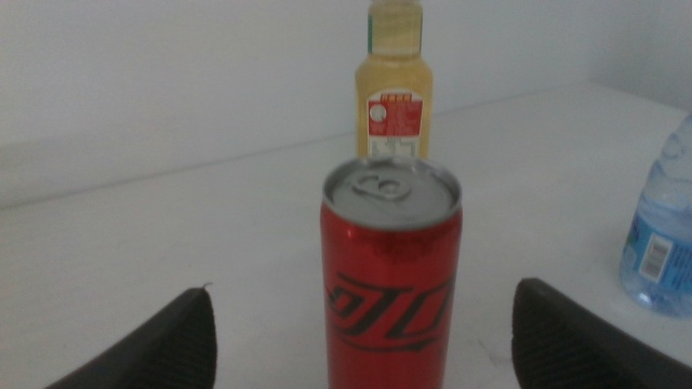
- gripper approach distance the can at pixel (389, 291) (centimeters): 4.7
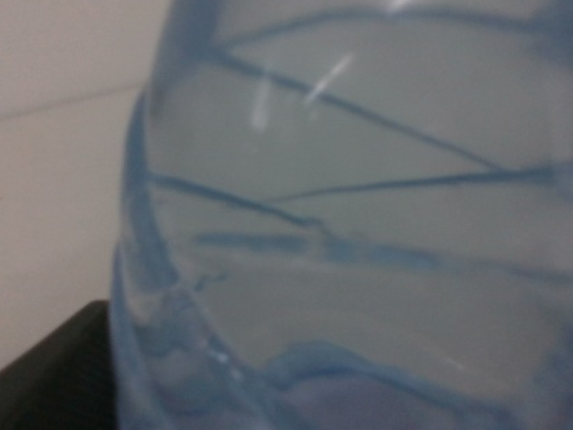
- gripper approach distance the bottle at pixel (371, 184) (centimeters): 15.7
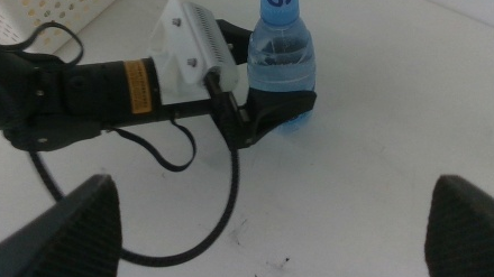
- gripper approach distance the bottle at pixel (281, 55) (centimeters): 31.4
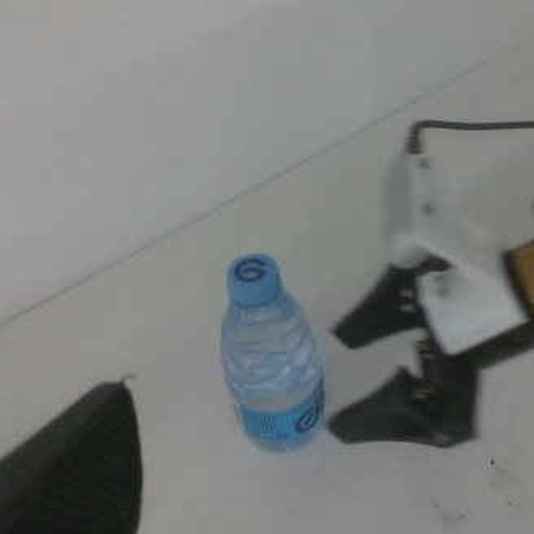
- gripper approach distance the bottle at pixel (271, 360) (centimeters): 30.1
